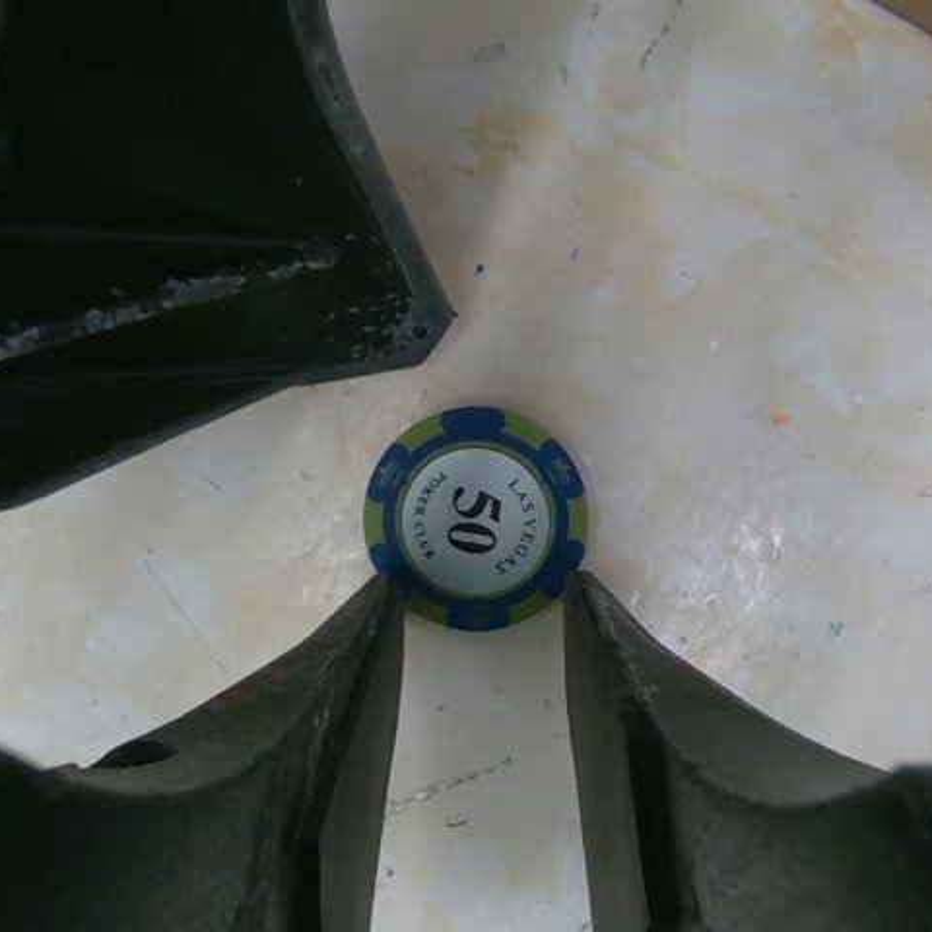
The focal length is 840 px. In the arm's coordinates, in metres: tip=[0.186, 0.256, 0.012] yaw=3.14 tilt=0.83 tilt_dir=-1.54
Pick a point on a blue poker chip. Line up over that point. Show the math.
Blue poker chip: pixel (472, 509)
Spot straight below the gripper: (483, 587)
Error right in the picture ≈ -0.002 m
Error up in the picture ≈ 0.014 m
Picture right, in the arm's axes = (cos(yaw), sin(yaw)) = (cos(3.14), sin(3.14)) = (-1.000, 0.002)
Picture up, in the arm's axes = (-sin(yaw), cos(yaw)) = (-0.002, -1.000)
Move = error right × picture right + error up × picture up = -0.002 × (-1.000, 0.002) + 0.014 × (-0.002, -1.000) = (0.002, -0.014) m
Target = tip + move = (0.186, 0.256) + (0.002, -0.014) = (0.188, 0.242) m
Distance to move = √(0.002² + (-0.014)²) = 0.014 m
Lined up before moving (within 0.02 m)? 0.014 < 0.02, so yes
